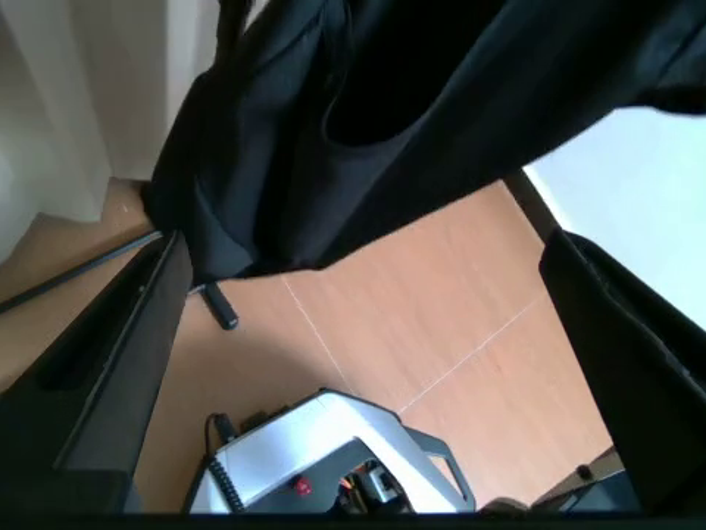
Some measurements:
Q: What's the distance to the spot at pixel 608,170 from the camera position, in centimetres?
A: I'd say 126.5 centimetres.
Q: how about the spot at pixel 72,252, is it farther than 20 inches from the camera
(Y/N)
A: Y.
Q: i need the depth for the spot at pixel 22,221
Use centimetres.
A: Estimated at 97.1 centimetres.
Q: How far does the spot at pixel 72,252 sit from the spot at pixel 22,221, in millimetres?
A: Best guess: 118 millimetres.
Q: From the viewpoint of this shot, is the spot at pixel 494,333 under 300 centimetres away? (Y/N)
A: Y.
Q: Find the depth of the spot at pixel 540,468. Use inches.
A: The spot at pixel 540,468 sits about 51.1 inches away.
